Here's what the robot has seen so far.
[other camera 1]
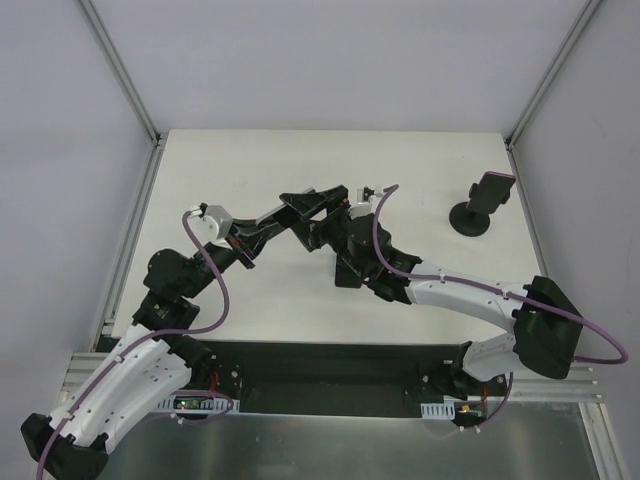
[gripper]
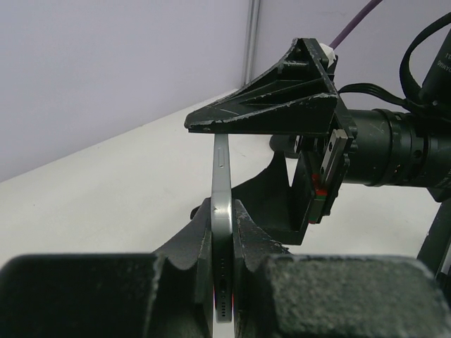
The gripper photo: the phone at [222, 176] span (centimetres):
9
